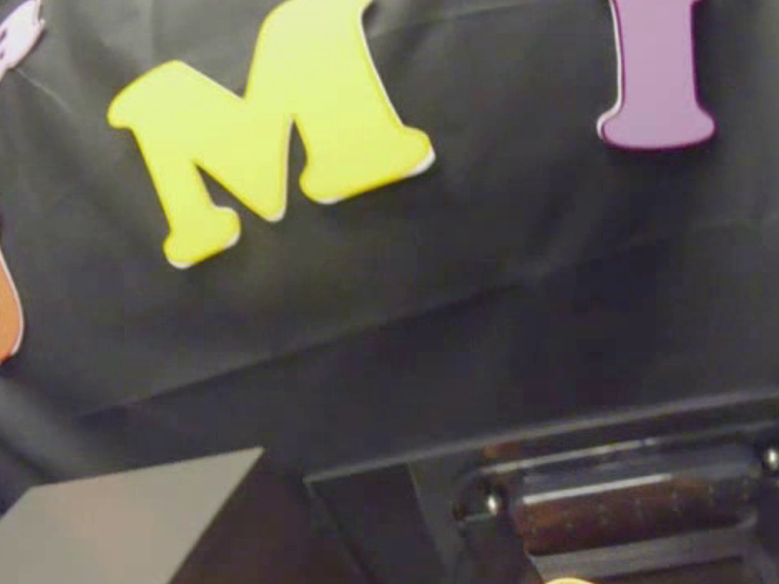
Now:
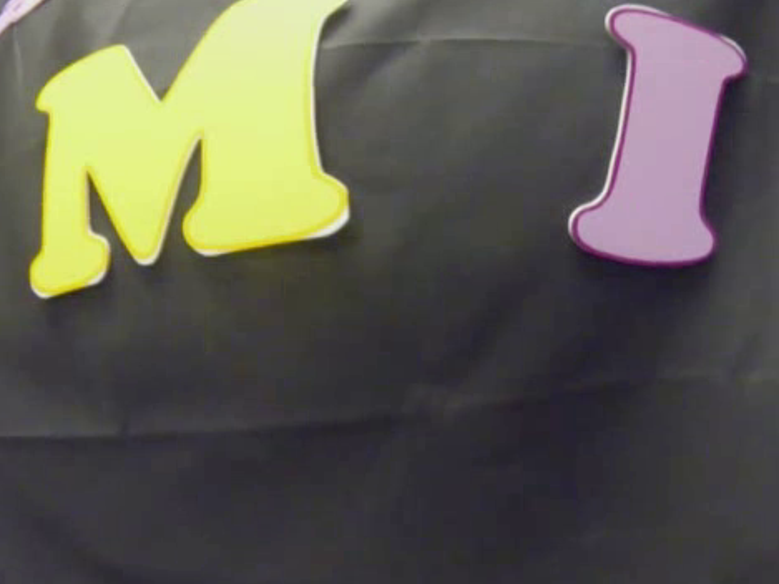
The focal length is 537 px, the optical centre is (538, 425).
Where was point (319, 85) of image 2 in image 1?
[378, 63]
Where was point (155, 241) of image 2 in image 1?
[279, 201]
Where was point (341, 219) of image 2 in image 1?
[429, 157]
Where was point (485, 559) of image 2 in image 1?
[590, 393]
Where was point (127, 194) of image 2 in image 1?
[240, 172]
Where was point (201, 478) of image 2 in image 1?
[353, 372]
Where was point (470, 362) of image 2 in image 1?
[550, 241]
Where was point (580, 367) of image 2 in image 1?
[633, 232]
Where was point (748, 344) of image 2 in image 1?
[758, 199]
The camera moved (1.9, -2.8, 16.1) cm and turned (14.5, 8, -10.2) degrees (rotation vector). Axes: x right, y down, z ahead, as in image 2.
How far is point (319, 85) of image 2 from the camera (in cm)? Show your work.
Same point in image 1: (378, 63)
Lens distortion: too large to triangulate
Estimated depth ≈ 33.6 cm
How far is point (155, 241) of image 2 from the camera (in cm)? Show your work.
Same point in image 1: (279, 201)
Lens distortion: too large to triangulate
Estimated depth ≈ 36.3 cm
